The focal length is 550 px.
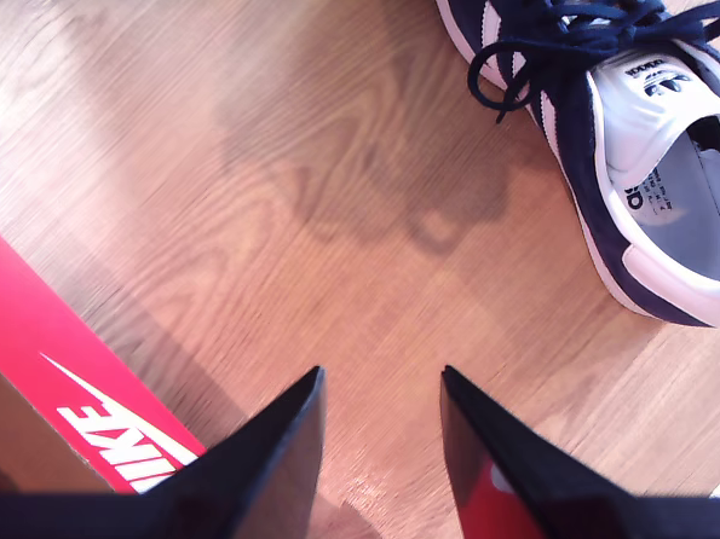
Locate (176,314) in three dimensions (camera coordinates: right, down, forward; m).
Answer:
(-0.105, 0.026, 0.318)

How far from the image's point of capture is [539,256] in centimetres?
30.8

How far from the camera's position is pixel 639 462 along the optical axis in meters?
0.302

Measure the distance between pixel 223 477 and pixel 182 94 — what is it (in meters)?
0.285

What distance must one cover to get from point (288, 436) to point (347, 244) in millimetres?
222

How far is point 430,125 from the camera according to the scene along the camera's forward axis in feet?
1.027

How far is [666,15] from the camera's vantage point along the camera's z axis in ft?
0.749

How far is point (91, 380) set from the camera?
0.865 ft

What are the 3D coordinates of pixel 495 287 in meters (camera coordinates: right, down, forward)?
(0.077, 0.010, 0.309)

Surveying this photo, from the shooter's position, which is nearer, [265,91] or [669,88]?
[669,88]

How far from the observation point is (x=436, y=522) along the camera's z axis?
0.308 m

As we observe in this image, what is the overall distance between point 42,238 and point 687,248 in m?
0.353

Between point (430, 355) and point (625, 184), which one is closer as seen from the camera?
point (625, 184)

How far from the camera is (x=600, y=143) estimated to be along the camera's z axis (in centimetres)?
22.0

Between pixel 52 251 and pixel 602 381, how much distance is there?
1.050 ft

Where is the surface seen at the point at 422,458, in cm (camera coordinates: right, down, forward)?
(3.5, 10.6, 30.9)

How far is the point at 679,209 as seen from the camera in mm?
282

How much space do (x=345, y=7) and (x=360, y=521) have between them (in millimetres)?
292

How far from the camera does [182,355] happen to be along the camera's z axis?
12.50 inches

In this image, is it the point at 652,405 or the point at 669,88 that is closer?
the point at 669,88

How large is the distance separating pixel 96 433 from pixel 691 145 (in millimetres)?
305
